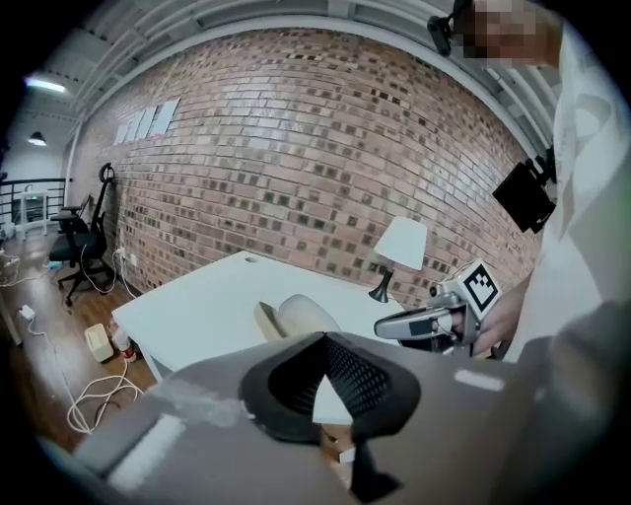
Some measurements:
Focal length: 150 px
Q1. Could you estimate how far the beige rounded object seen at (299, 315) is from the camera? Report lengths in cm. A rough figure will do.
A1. About 32 cm.

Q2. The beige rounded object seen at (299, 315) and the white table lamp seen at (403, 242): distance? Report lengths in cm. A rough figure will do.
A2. About 45 cm.

